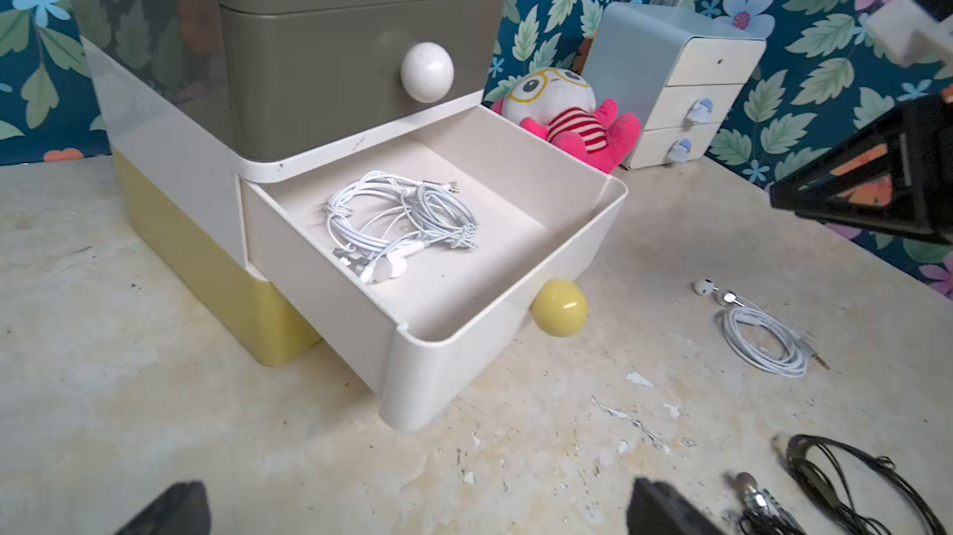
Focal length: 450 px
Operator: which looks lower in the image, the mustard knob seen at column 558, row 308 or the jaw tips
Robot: The jaw tips
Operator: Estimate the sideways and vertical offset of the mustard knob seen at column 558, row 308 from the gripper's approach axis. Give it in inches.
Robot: right 2.6; down 1.5
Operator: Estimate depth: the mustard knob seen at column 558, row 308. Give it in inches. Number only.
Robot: 8.8
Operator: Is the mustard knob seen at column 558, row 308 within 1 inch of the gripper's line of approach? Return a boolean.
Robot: False
